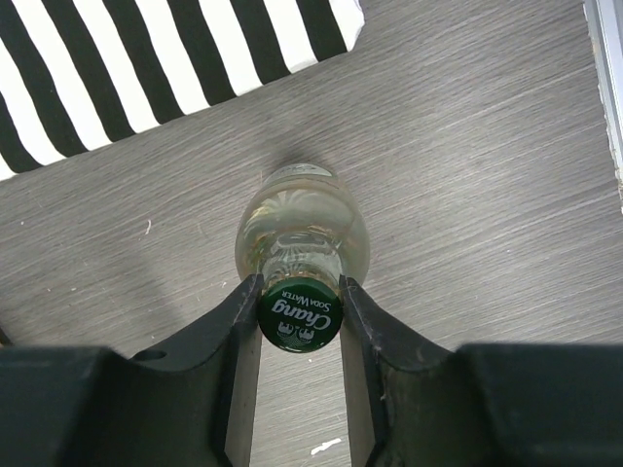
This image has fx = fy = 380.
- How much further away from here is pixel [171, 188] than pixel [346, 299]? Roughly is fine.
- Pixel [171, 188] is 16 centimetres farther back.
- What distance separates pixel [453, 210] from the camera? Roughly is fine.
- 28 centimetres, roughly.
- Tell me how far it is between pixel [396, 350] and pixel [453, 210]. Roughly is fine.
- Straight line: 22 centimetres.
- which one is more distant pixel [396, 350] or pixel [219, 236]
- It would be pixel [219, 236].
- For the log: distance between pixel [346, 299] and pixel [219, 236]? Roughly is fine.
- Straight line: 19 centimetres.
